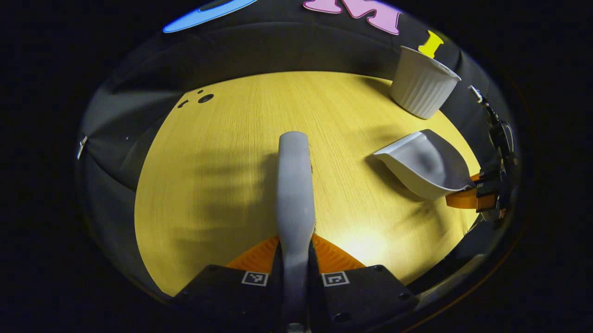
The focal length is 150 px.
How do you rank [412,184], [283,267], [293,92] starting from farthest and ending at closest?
[293,92]
[412,184]
[283,267]

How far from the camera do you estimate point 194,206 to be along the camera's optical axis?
196 millimetres

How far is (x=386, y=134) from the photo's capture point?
28.1 centimetres

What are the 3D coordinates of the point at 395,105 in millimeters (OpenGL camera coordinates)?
(319, 236, -351)

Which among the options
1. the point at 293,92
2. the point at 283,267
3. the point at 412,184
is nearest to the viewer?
the point at 283,267

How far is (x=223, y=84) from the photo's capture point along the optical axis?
0.368 meters

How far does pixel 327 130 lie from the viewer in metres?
0.276

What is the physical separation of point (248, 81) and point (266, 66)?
0.086 m

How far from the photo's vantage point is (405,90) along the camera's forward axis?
11.43 inches

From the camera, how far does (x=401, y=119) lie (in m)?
0.317

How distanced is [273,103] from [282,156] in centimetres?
22.8

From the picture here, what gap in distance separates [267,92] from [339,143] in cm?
24.8

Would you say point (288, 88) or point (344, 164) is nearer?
point (344, 164)

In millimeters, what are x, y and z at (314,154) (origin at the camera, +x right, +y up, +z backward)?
(32, 31, -249)

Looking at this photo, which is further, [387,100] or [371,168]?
[387,100]

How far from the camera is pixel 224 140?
258 millimetres

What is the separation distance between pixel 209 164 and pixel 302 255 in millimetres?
225

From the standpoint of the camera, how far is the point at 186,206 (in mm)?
195

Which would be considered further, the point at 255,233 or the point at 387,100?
the point at 387,100

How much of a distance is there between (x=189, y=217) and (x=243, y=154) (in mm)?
157

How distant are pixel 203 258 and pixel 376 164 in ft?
1.136

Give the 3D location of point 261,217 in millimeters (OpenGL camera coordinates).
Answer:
(-48, -76, -194)

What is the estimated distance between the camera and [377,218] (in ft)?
0.649
